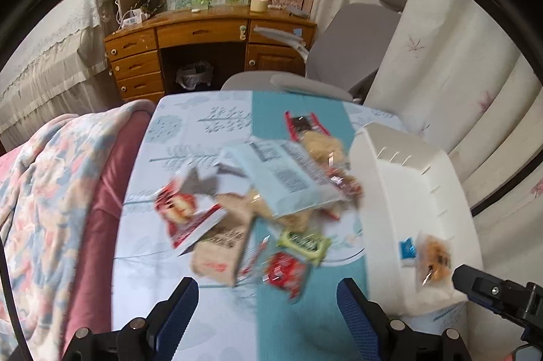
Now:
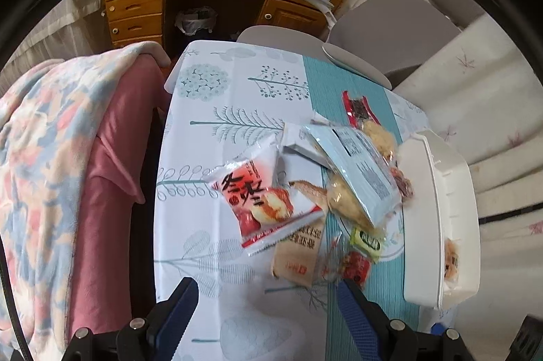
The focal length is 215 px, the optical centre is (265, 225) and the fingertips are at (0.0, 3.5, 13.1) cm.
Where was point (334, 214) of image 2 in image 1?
[263, 219]
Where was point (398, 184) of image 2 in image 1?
[335, 181]
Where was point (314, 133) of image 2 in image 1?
[233, 150]
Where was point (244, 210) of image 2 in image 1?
[163, 214]
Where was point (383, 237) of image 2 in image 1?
[326, 239]
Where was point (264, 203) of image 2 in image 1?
[173, 205]
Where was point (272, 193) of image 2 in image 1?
[178, 196]
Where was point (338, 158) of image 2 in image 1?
[248, 165]
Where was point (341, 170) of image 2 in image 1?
[250, 175]
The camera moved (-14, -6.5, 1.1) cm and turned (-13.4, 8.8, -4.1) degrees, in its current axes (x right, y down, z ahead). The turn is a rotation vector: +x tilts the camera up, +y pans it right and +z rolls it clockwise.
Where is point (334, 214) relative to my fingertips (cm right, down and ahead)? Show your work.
Same point in image 1: (263, 219)
Lens distortion: small
Corrected for the turn = (263, 219) rotated by (13.4, -8.8, 4.1) degrees = (231, 166)
Disparity in x = 231 - 334 = -103 px
Pixels from centre = 231 - 265 = -34 px
Depth = (focal length * move right - pixels from centre * move ahead) / disparity = (215 * (-14) - (-34) * 1.1) / (-103) = (-3010 - (-37.4)) / (-103) = -2972.6 / (-103) = 28.9 cm
Right of the camera ~ 9.6 cm
Down from the camera ~ -1.5 cm
Offset = (right, down, depth) - fingertips = (9.6, -1.5, 28.9) - (0.0, 3.5, 13.1) = (9.6, -5.0, 15.8) cm
If I closed now, would that point be between the fingertips? no
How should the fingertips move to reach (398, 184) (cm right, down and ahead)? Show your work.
Same point in image 1: (335, 181)
Lens distortion: too large to triangulate
Depth by eye ~ 27.8 cm
Right of the camera ~ 20.4 cm
Down from the camera ~ -6.2 cm
Offset = (right, down, depth) - fingertips = (20.4, -6.2, 27.8) - (0.0, 3.5, 13.1) = (20.4, -9.7, 14.7) cm
If I closed now, would that point be between the fingertips? no
